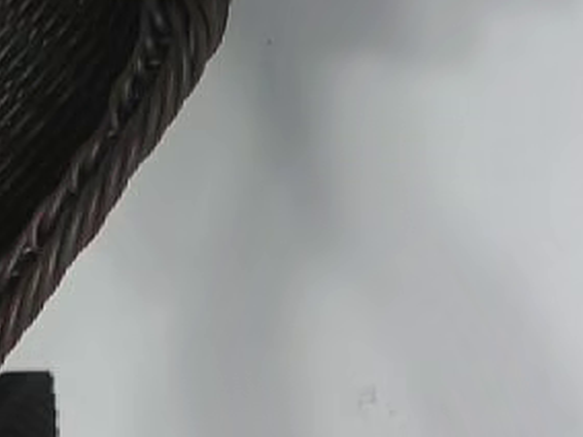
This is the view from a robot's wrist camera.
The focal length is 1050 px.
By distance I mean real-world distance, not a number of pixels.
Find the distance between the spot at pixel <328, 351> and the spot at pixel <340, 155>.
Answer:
61mm
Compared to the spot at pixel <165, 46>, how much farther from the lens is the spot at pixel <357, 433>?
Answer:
46mm
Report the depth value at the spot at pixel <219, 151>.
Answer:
332mm
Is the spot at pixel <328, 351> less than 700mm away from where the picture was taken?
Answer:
yes
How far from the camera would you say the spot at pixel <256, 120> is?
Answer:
326mm
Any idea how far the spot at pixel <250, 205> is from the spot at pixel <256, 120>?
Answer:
27mm
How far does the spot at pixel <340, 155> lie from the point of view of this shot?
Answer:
317mm
